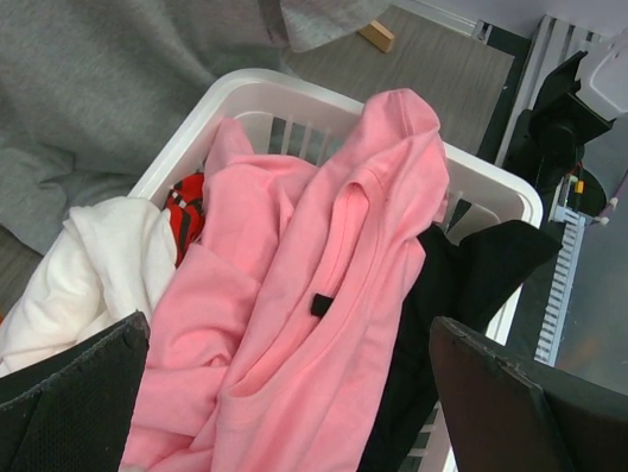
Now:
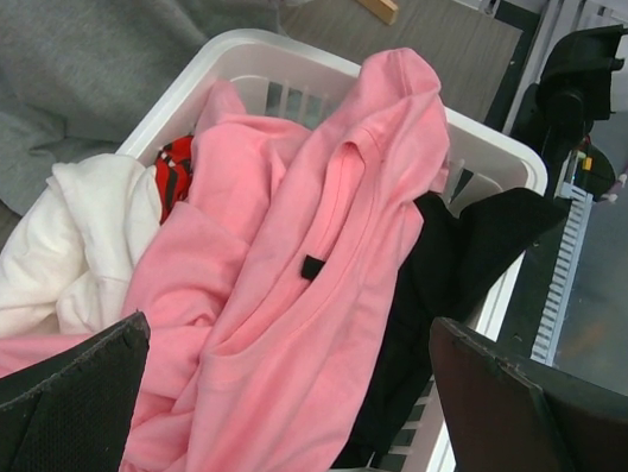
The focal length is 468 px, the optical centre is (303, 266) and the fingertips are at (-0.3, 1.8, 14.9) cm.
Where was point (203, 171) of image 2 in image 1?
[215, 214]
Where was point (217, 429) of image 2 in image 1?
[236, 467]
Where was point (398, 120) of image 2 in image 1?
[400, 160]
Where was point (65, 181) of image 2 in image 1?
[83, 225]
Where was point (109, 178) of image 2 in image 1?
[125, 222]
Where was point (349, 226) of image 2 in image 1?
[355, 263]
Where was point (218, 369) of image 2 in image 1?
[235, 409]
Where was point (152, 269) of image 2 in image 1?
[170, 312]
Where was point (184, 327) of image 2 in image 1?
[202, 368]
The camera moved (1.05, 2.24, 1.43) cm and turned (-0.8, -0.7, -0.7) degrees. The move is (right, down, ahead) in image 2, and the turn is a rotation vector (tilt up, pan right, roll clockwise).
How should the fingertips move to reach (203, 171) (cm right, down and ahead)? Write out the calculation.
Match in image 1: (215, 214)
Lens distortion: small
Without the rotation = (215, 214) rotated by (0.8, 0.7, 0.7) degrees = (221, 206)
Parallax in y = 206 − 171 = 35 px
Pixels from centre = 206 − 266 = -60 px
Depth = (focal length × move down − pixels from centre × move ahead) / parallax = (468 × 2.24 − (-60) × 1.43) / 35 = (1048.32 − (-85.8)) / 35 = 1134.12 / 35 = 32.4 cm
Right of the camera = (x − centre x) × depth / focal length = (203 − 303) × 32.4 / 468 = -6.9 cm
Down from the camera = (y − centre y) × depth / focal length = (171 − 266) × 32.4 / 468 = -6.6 cm
From the fingertips = (right, down, depth) − fingertips = (-6.9, -6.6, 32.4) − (-0.3, 1.8, 14.9) = (-6.6, -8.4, 17.5) cm
Between the fingers? no
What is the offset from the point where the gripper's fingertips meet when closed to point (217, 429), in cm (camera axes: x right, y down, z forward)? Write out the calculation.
Match in image 1: (236, 467)
Lens distortion: small
Without the rotation = (236, 467) rotated by (0.8, 0.7, 0.7) degrees = (240, 458)
Parallax in y = 458 − 429 = 29 px
Pixels from centre = 458 − 266 = 192 px
Depth = (focal length × move down − pixels from centre × move ahead) / parallax = (468 × 2.24 − 192 × 1.43) / 29 = (1048.32 − 274.56) / 29 = 773.76 / 29 = 26.7 cm
Right of the camera = (x − centre x) × depth / focal length = (217 − 303) × 26.7 / 468 = -4.9 cm
Down from the camera = (y − centre y) × depth / focal length = (429 − 266) × 26.7 / 468 = 9.3 cm
From the fingertips = (right, down, depth) − fingertips = (-4.9, 9.3, 26.7) − (-0.3, 1.8, 14.9) = (-4.6, 7.5, 11.8) cm
Between the fingers? no
